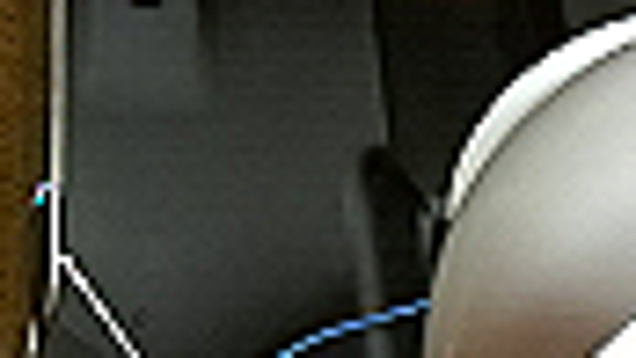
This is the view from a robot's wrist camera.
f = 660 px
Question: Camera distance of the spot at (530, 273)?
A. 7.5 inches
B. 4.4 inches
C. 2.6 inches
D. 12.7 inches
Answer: B.

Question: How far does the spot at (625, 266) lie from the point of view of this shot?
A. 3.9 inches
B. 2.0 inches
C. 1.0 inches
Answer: A.

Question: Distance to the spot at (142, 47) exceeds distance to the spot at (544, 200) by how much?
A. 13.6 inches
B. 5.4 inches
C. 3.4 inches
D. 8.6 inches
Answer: A.

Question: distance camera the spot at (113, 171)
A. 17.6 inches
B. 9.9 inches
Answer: A.

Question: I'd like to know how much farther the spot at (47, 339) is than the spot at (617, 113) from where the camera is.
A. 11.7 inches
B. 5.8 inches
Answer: A.

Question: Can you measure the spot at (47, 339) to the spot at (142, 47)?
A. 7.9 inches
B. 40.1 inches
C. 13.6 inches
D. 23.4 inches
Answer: A.

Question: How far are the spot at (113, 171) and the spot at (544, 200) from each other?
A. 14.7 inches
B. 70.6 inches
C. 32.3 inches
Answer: A.

